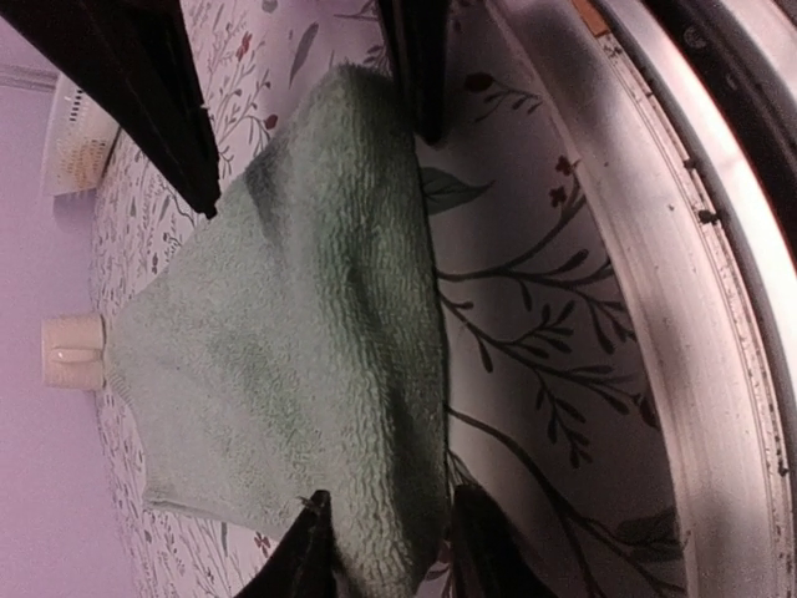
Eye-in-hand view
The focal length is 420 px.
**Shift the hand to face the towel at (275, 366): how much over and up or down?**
Left 1.6 inches, up 0.3 inches

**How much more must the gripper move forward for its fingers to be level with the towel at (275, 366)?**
1.9 inches

